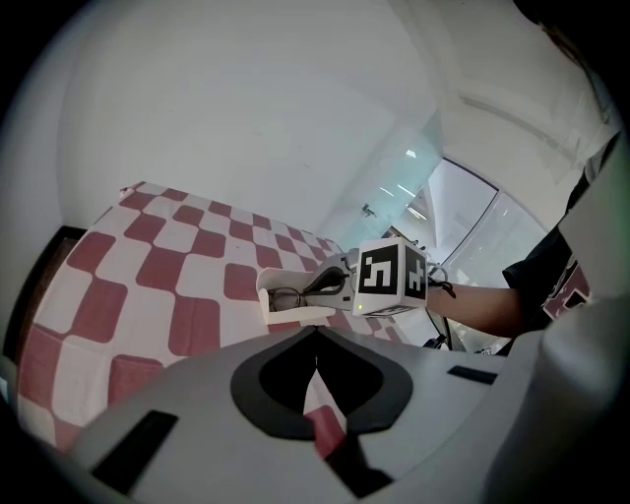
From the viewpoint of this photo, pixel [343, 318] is 0.339 m away.
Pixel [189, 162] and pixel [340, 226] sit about 1.420 m from each other.
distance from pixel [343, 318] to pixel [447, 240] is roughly 4.008 m
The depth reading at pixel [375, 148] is 1.119 m.
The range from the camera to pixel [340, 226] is 1.606 m.
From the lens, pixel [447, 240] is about 2.828 m away.
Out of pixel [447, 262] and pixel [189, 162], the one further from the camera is pixel [447, 262].
